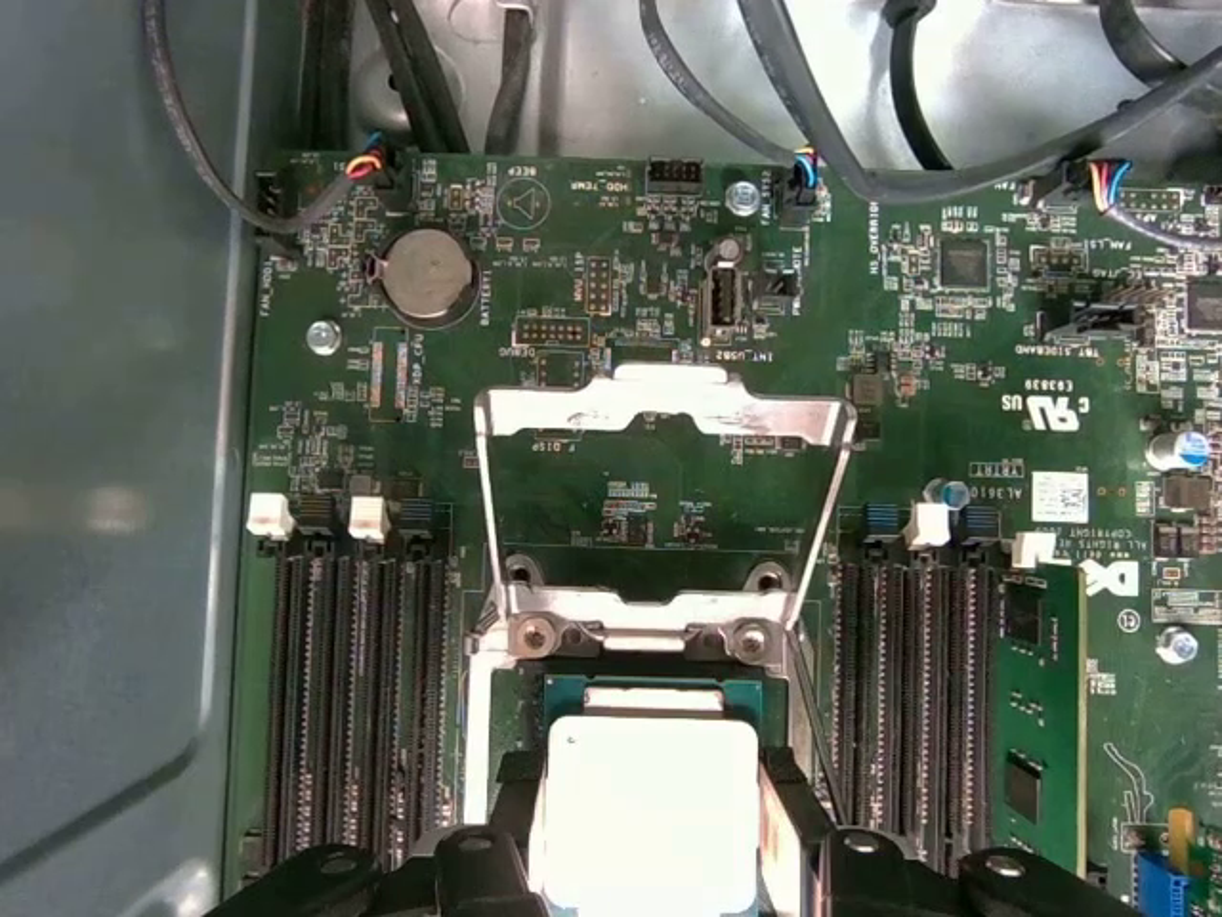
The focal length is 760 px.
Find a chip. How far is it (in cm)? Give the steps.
Location: (965, 256)
Opposite edges: (940, 264), (988, 264)
Size in pixels = 988 - 940 = 48 px
Real size: about 1.1 cm
Distance from the camera = focal length * real size / size in pixels = 760 * 1.1 / 48 = 17.4 cm
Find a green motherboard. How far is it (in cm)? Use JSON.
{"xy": [1012, 344], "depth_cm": 17.3}
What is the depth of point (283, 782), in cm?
16.4
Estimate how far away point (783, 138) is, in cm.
19.1
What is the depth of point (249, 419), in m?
0.171
